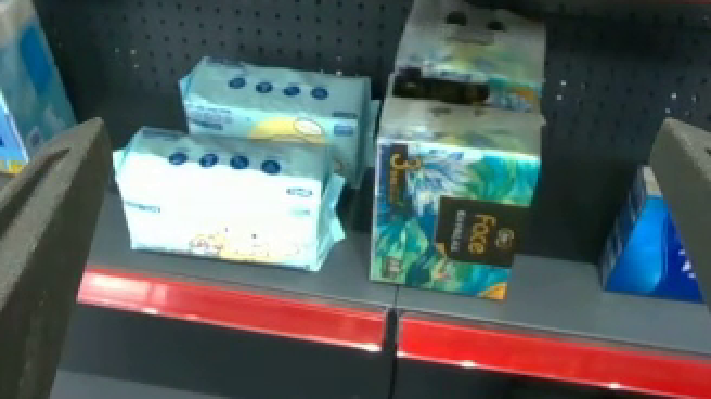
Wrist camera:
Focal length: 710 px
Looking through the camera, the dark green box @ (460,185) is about 60 cm away.
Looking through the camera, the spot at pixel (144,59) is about 90 cm away.
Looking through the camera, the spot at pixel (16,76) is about 73 cm away.
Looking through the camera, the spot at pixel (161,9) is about 85 cm away.
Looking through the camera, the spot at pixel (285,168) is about 68 cm away.
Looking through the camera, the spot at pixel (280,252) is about 70 cm away.
